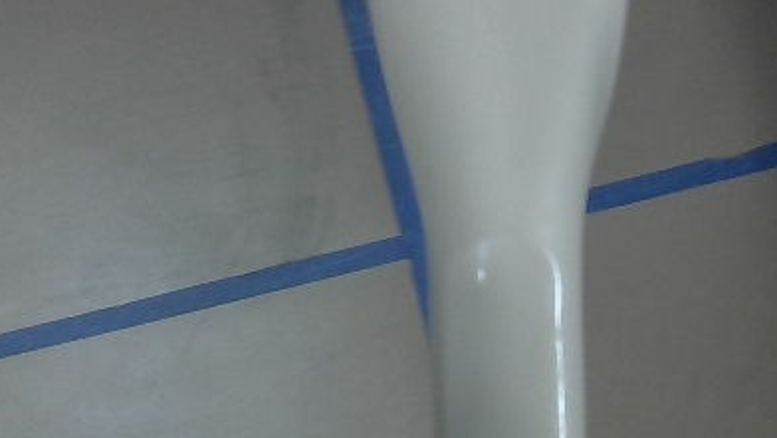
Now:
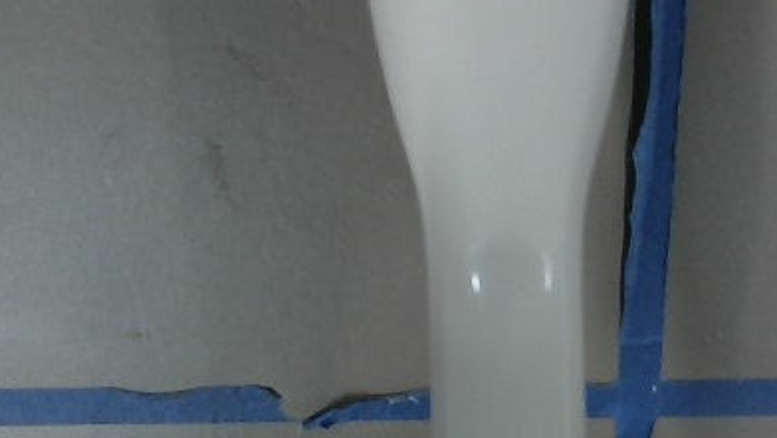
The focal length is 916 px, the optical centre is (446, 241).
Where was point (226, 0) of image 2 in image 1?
out of view
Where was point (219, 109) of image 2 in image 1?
hidden
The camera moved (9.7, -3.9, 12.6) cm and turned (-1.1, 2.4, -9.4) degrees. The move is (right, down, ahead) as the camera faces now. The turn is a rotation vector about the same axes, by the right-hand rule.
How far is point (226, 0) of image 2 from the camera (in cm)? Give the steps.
Same point in image 1: out of view, so can't triangulate
Estimated depth ≈ 18.3 cm
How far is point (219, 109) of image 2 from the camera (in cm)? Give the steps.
Same point in image 1: hidden, so can't triangulate
Estimated depth ≈ 19.1 cm
